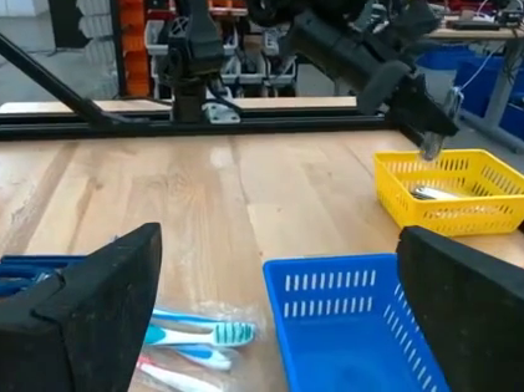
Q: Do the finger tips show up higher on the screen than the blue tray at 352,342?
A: Yes.
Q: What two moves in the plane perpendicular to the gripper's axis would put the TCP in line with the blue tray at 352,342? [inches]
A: Go 3.1 in to the right and 7.1 in down.
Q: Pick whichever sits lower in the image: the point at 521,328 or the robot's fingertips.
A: In the image, the point at 521,328 appears lower than the robot's fingertips.
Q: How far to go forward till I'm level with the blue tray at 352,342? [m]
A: Estimated 0.148 m.
